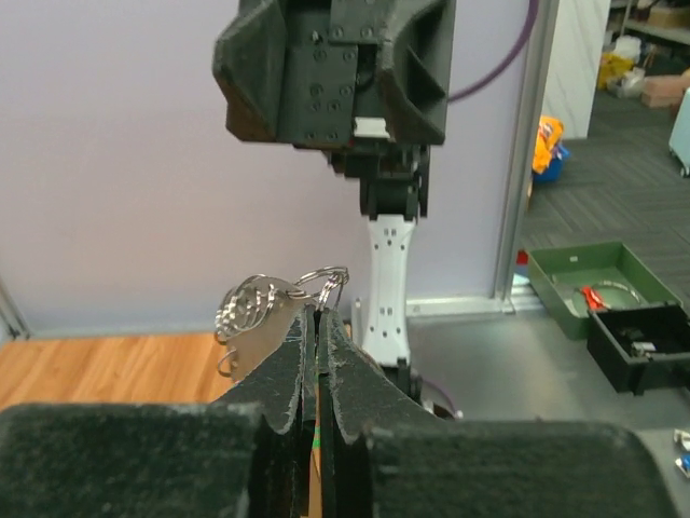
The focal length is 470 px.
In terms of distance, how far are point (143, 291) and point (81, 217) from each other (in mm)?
189

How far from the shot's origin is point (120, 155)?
2.528ft

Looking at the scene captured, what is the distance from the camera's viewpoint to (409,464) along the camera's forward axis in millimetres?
32

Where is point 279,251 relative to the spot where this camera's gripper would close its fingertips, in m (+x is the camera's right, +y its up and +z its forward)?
(-0.116, 0.032, 0.734)

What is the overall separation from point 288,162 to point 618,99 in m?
4.83

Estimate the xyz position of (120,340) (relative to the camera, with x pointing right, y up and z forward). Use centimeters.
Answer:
(-44.5, -16.1, 89.3)

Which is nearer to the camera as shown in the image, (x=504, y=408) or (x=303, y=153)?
(x=504, y=408)

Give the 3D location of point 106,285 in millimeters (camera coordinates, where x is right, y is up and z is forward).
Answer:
(-485, -54, 917)

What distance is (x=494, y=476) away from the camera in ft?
0.10

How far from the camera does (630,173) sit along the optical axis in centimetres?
323.5

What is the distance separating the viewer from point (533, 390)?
0.75 metres

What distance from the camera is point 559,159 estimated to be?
123.70 inches

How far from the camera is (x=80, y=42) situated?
672mm

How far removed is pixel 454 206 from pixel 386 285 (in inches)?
12.05

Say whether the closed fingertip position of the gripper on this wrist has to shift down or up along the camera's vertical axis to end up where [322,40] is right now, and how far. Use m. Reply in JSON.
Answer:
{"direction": "up", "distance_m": 0.127}

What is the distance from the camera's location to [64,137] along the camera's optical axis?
0.75 m

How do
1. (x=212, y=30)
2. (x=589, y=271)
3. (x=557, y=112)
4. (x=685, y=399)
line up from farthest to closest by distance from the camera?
(x=557, y=112) → (x=589, y=271) → (x=685, y=399) → (x=212, y=30)

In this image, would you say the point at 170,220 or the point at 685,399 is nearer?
the point at 685,399

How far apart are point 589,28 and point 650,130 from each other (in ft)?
3.29

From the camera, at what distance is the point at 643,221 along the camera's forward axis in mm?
2706

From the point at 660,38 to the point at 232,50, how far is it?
19.882 ft

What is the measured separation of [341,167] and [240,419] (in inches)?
14.63

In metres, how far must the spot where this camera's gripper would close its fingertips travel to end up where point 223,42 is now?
0.10

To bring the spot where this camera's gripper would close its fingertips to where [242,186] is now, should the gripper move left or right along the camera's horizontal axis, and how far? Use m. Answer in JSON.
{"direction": "left", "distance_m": 0.172}

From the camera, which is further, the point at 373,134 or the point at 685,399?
the point at 685,399

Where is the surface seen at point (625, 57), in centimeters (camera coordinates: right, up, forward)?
(268.6, 192.9, 458.8)

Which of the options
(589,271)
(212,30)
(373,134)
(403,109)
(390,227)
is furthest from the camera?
(589,271)
